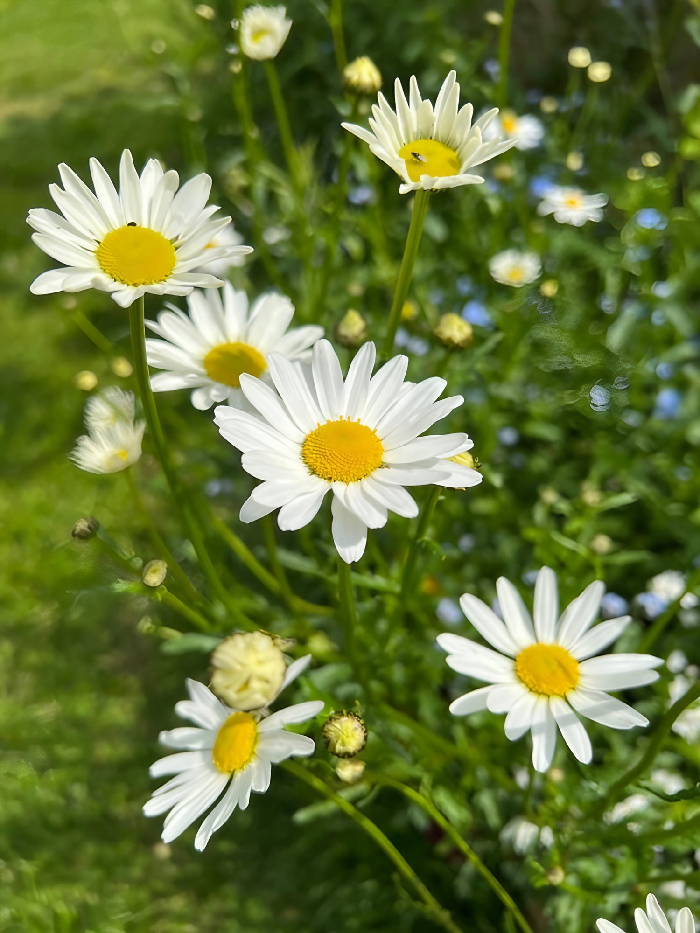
Can you estimate how wide the white daisy flower at <343, 442> actually is, in metres? Roughly is fine.
Answer: The span of the white daisy flower at <343, 442> from edge to edge is 0.05 m.
